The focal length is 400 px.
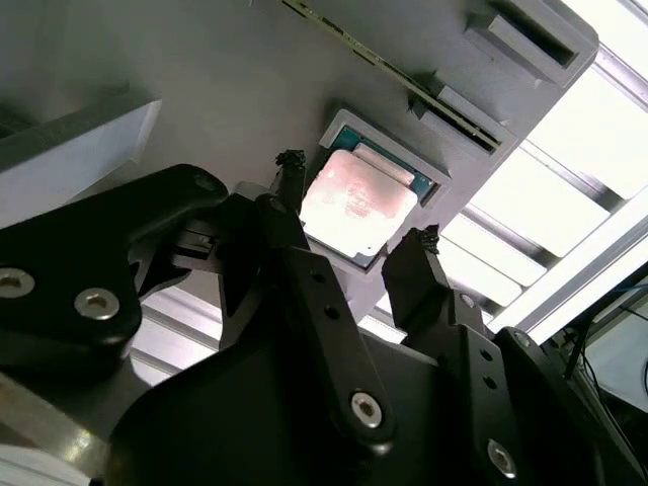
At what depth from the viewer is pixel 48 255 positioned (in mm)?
67

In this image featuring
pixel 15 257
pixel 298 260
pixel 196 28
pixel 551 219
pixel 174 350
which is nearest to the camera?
pixel 15 257

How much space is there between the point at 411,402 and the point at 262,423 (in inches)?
1.17

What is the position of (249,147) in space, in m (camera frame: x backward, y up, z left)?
(-0.182, 0.043, 0.033)

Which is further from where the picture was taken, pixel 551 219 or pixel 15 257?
pixel 551 219

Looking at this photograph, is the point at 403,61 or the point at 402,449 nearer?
the point at 402,449

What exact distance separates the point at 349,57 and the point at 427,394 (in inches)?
5.20

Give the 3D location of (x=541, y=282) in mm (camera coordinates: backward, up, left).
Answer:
(-216, -23, -119)

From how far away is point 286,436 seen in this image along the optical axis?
6.1 centimetres

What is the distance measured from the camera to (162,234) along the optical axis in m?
0.092

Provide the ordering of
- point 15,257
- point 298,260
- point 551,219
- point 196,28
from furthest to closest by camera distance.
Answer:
point 551,219 → point 196,28 → point 298,260 → point 15,257

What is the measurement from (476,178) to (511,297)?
0.265 ft

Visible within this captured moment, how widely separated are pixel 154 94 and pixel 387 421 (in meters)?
0.166

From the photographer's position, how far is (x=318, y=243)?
0.192 m

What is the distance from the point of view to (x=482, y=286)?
0.221 m

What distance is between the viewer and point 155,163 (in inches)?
7.46

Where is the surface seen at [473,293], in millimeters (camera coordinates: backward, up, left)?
(-224, -29, -84)

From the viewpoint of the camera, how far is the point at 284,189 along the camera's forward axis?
0.125 meters

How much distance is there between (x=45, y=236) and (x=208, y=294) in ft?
0.530

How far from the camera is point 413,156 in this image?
0.168m

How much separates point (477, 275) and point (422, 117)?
0.106 metres

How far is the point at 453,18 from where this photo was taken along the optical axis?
0.495 ft
